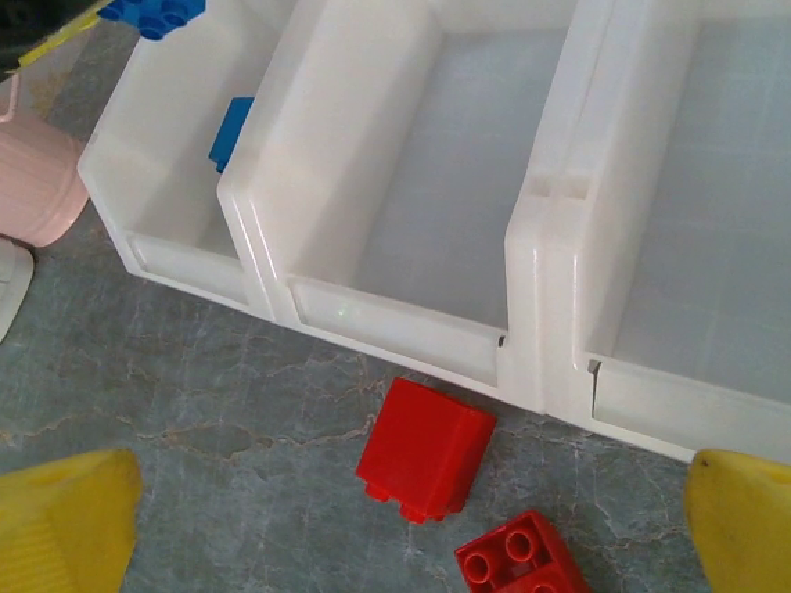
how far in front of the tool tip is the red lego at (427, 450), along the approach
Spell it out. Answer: Three inches
